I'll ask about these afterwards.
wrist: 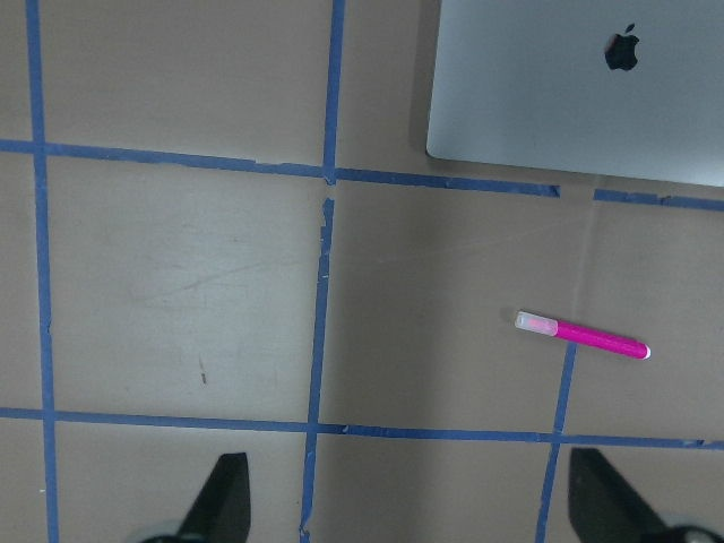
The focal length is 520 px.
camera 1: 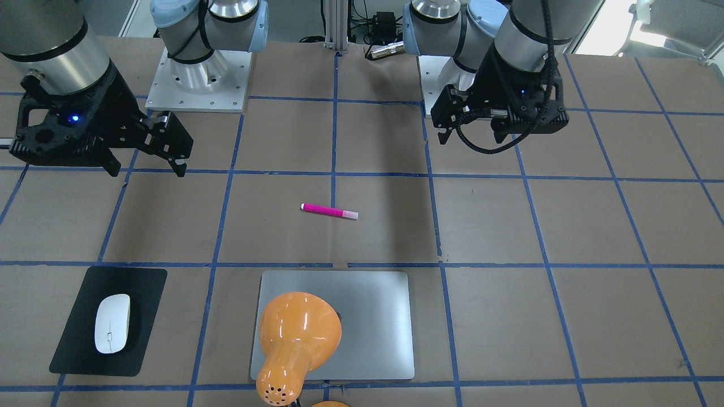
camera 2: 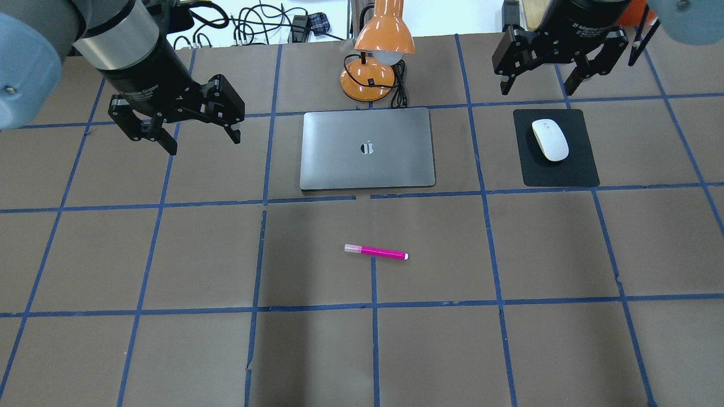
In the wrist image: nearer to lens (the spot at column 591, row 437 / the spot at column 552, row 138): The spot at column 552, row 138
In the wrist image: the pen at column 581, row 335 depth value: 491 mm
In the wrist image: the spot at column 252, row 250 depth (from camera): 464 mm
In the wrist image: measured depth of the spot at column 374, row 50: 435 mm
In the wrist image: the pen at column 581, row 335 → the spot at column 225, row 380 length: 335 mm
